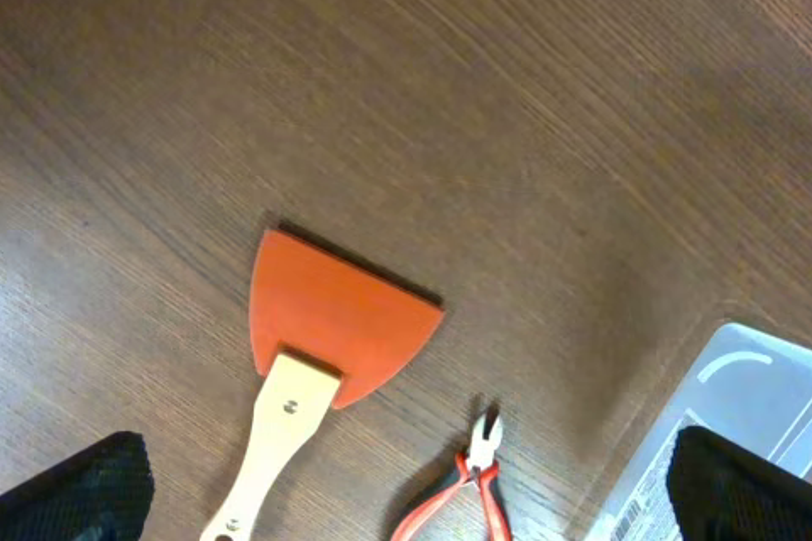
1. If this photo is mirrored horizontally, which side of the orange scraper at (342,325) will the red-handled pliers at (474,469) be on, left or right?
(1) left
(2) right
(1)
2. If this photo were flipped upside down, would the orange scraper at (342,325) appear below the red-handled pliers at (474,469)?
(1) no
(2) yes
(2)
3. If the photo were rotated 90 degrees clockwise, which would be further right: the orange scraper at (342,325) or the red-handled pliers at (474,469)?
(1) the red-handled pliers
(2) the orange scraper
(2)
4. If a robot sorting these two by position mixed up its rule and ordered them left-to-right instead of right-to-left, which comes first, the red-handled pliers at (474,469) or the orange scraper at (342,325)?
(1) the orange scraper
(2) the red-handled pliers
(1)
